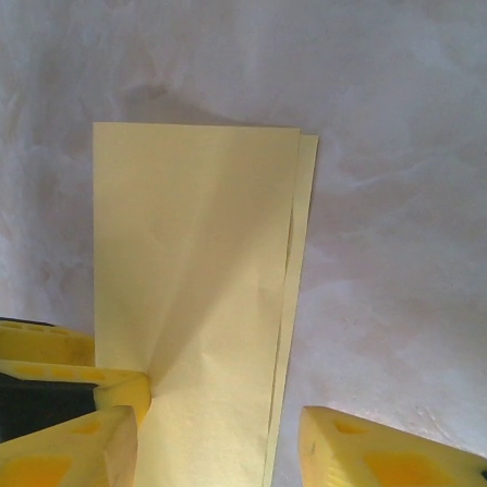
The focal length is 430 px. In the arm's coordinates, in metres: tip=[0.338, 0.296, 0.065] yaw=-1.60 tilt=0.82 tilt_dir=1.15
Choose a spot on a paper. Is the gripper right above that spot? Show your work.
Paper: at (194, 272)
Where the gripper would land: (341, 359)
Gap right in the picture ≈ -0.061 m
Gap up in the picture ≈ 0.020 m
Picture right, in the arm's axes = (cos(yaw), sin(yaw)) = (cos(-1.60), sin(-1.60)) = (-0.029, -1.000)
Picture up, in the arm's axes = (-sin(yaw), cos(yaw)) = (1.000, -0.029)
Move = gap right × picture right + gap up × picture up = -0.061 × (-0.029, -1.000) + 0.020 × (1.000, -0.029) = (0.022, 0.060) m
Target = tip + move = (0.338, 0.296) + (0.022, 0.060) = (0.360, 0.356) m
Distance to move = √(0.022² + 0.060²) = 0.064 m
Lined up (within 0.02 m)? 0.064 ≥ 0.02, so no
